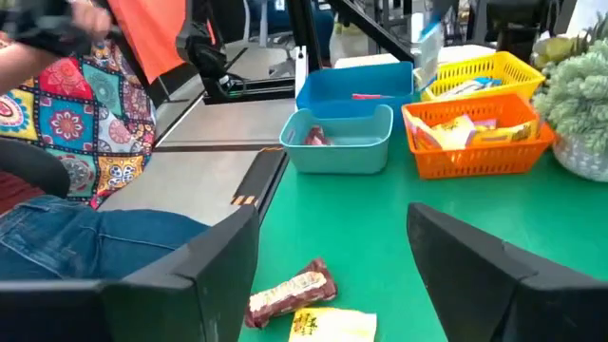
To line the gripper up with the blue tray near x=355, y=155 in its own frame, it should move 2 in to the right and 3 in down.
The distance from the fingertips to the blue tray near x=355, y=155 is 12 in.
